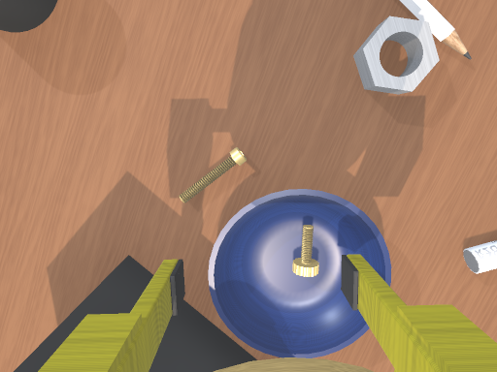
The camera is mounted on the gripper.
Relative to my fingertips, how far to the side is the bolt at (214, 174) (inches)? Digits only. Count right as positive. -1.0
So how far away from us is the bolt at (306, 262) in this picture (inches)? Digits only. 7.3
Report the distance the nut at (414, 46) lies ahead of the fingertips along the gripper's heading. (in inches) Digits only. 0.8
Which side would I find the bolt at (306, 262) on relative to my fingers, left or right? right
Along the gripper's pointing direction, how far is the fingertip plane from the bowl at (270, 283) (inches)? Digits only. 1.1
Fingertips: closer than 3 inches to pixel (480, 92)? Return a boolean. false
